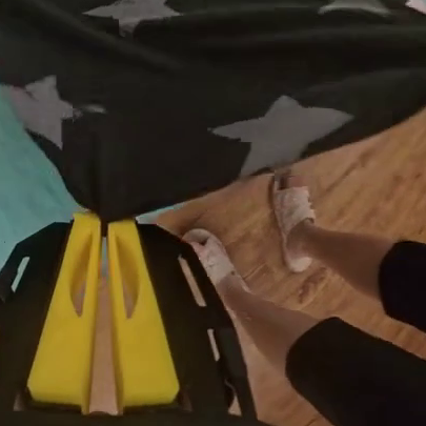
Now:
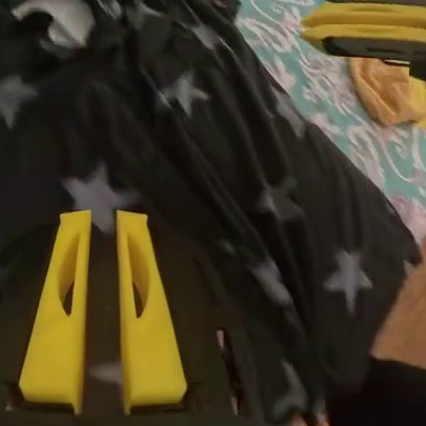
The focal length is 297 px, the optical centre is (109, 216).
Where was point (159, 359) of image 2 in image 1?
moved
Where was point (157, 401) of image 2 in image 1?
on the gripper
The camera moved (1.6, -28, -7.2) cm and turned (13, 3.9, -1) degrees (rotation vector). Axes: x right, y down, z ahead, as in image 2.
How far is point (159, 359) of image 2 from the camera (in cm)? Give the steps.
In image 1: it moved, so can't triangulate
Depth by eye ≈ 6.8 cm
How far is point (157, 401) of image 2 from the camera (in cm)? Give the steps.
In image 1: it moves with the camera, so can't triangulate
Depth by eye ≈ 6.0 cm
